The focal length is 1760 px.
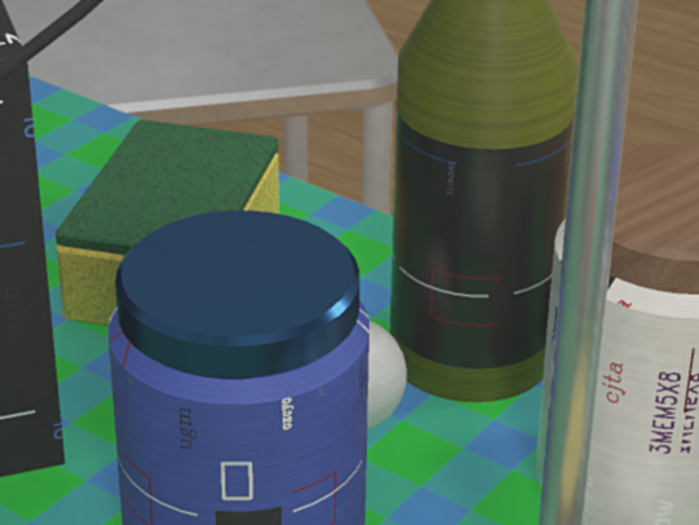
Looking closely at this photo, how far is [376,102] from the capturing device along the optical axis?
63.97 inches

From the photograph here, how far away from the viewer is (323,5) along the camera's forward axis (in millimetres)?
1753

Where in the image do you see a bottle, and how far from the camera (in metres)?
(481, 162), 0.581 metres

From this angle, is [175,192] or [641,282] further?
[175,192]

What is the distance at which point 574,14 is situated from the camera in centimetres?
283.9

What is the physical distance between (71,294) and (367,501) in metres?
0.15

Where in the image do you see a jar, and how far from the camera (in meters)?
(240, 404), 0.499 meters

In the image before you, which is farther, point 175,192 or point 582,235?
point 175,192

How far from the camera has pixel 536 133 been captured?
1.902ft

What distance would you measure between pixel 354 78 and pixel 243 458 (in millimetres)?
1133

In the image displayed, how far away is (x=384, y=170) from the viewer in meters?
1.67

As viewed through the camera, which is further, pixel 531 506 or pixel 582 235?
pixel 531 506

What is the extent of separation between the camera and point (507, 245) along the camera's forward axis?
1.966 ft

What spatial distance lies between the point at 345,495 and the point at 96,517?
0.303ft

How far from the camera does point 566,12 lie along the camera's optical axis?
9.342 ft

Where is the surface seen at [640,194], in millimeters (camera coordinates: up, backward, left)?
(21, -534, -88)

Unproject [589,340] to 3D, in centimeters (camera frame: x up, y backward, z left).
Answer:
(-2.0, -44.9, -6.1)

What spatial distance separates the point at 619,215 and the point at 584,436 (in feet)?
0.28

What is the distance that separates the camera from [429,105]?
0.58m
